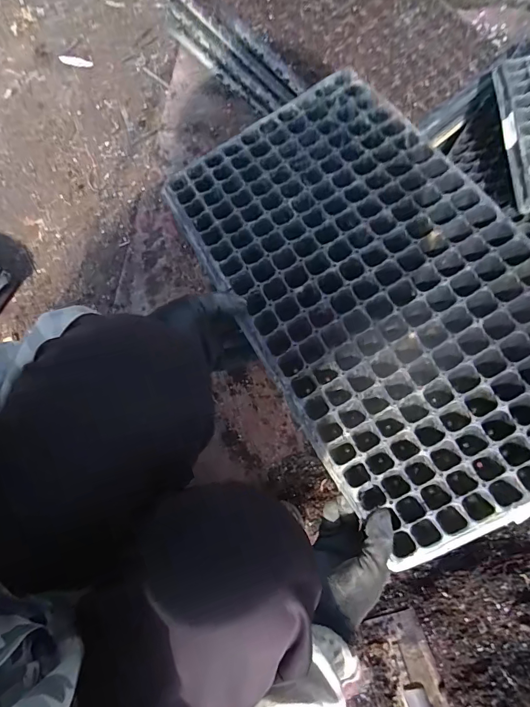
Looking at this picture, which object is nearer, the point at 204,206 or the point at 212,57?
the point at 204,206

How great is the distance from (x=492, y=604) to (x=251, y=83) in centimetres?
92.5

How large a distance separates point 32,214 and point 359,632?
914 mm

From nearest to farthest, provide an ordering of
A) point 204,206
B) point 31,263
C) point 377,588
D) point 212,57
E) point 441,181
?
point 377,588
point 441,181
point 204,206
point 31,263
point 212,57

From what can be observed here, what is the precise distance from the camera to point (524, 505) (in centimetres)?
35.0

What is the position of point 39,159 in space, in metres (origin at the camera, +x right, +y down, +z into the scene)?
(-0.439, -0.347, 0.905)

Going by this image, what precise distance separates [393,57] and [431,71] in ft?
0.206

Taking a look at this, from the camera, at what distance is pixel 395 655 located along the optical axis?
20.37 inches

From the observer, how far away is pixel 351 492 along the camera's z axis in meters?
0.395

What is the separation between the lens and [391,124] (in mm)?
539

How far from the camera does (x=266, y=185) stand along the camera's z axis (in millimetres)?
541

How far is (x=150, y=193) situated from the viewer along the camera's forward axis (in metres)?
0.839

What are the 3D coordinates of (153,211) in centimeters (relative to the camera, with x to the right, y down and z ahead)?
(-20.2, -22.8, 82.1)

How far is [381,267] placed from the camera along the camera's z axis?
45.6 cm

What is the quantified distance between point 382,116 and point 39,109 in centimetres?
74.2

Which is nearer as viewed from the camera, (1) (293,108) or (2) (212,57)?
(1) (293,108)

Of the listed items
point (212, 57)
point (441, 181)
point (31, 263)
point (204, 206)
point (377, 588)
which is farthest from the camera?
point (212, 57)

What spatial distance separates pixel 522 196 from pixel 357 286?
24.3 centimetres

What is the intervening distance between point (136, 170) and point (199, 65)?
24.4 cm

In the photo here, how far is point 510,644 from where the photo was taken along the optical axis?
500 millimetres

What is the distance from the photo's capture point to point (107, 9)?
1.065m

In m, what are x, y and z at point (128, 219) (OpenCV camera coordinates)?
(-0.247, -0.215, 0.822)
